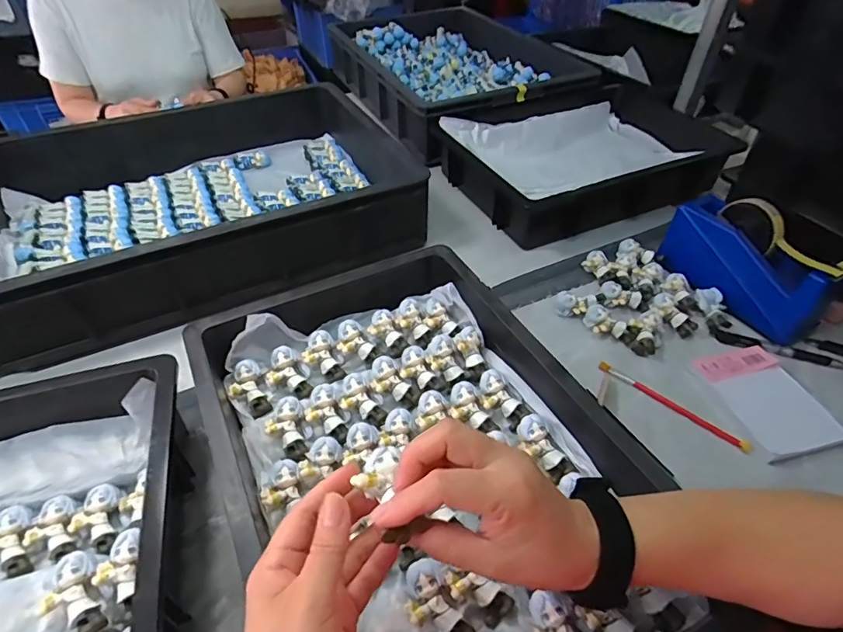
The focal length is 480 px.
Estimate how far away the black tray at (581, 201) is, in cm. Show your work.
Edges: (475, 205), (738, 138)
True size ≈ 47.2 cm
Apparent size = √((738 − 475)² + (205 − 138)²) = 271 px
Distance = focal length × true size ÷ apparent size = 480 × 47.2 ÷ 271 = 83.6 cm
